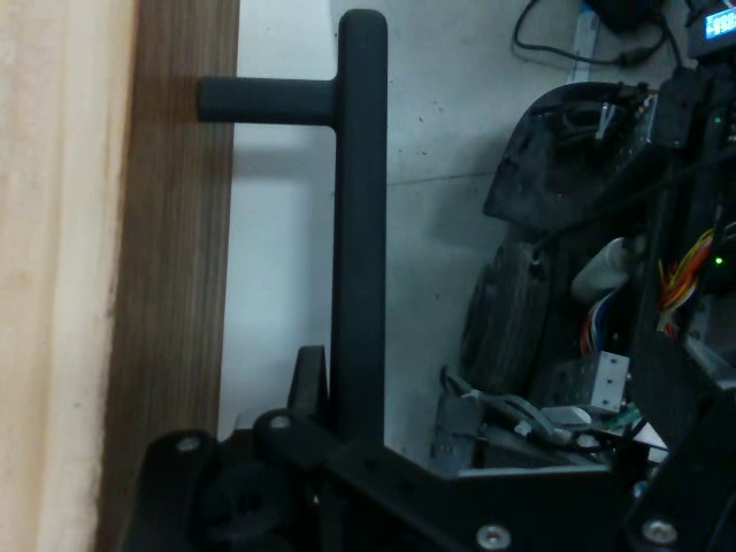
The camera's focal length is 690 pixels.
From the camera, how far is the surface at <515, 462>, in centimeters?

64.9 cm

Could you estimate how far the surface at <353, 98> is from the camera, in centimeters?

19.0 cm

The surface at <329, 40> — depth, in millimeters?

278 mm

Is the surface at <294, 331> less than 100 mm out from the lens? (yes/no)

no

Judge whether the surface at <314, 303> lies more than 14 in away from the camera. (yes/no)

no

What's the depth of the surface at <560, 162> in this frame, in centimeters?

69.1 cm

